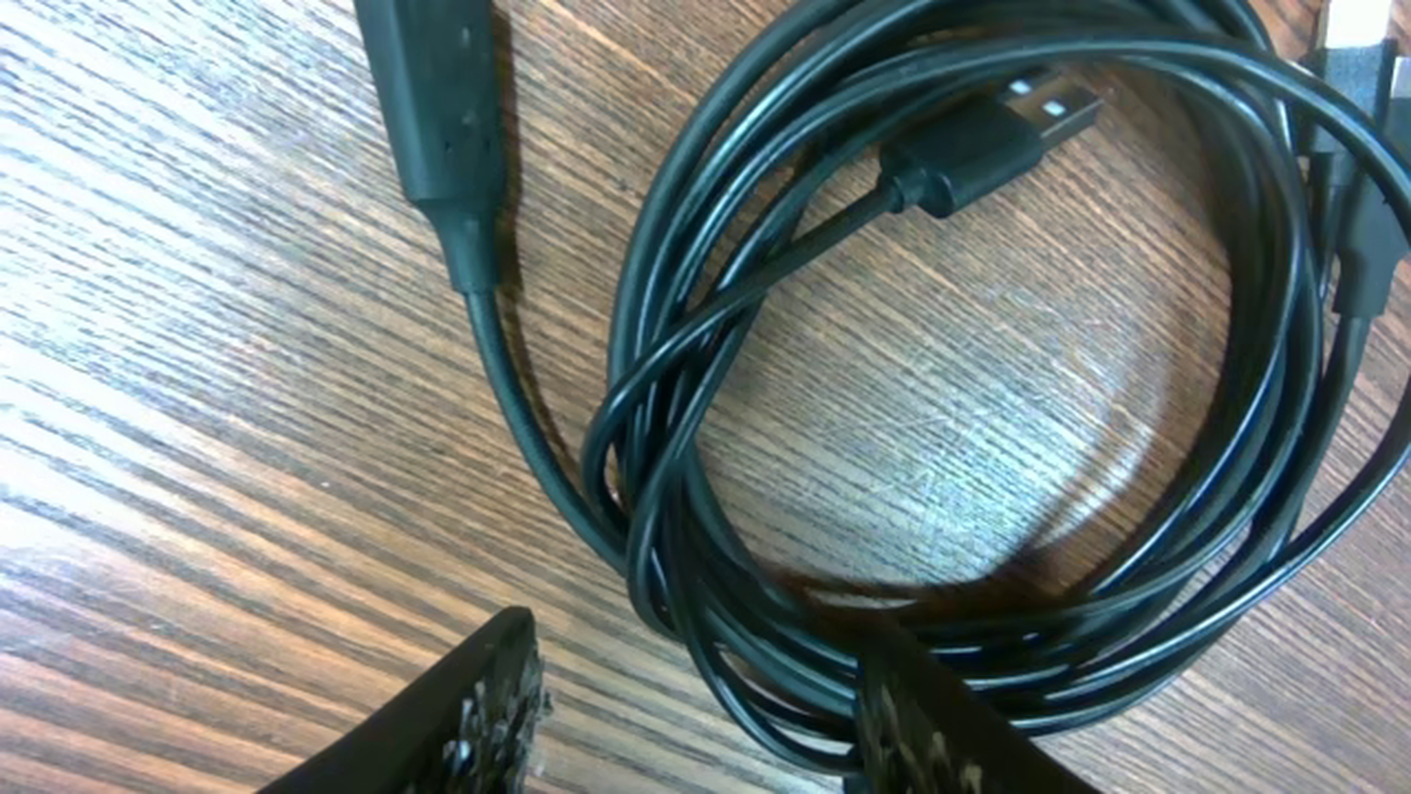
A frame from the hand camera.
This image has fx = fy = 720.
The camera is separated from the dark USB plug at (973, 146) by 9 cm.
